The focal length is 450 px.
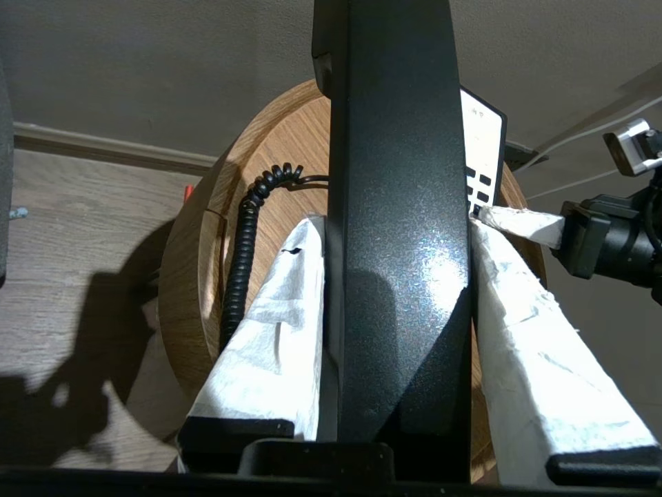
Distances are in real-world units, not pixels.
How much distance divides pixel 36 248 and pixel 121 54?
1.306 feet

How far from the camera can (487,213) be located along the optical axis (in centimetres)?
40.0

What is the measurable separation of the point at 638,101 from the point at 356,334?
82.6 cm

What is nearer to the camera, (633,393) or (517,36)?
(517,36)

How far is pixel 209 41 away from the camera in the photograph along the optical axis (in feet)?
1.697

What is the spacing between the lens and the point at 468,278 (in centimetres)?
9.7

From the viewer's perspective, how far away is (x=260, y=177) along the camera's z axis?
362 millimetres

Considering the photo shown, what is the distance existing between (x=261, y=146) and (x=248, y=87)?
0.292 meters

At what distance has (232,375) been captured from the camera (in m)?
0.069

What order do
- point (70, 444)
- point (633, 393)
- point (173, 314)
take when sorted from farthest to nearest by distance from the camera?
point (633, 393) → point (70, 444) → point (173, 314)

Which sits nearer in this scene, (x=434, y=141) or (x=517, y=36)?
(x=434, y=141)

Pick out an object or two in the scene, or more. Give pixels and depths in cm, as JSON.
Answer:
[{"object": "phone handset", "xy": [393, 208], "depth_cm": 10.1}]

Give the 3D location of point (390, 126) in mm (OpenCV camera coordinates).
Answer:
(14, -29, 106)

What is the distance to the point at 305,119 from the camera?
39.8cm

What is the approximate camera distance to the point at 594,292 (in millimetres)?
1015

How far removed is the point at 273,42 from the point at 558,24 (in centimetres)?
33.7

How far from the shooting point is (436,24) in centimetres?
11.6

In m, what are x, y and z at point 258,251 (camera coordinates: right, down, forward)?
(-0.057, 0.002, 0.361)
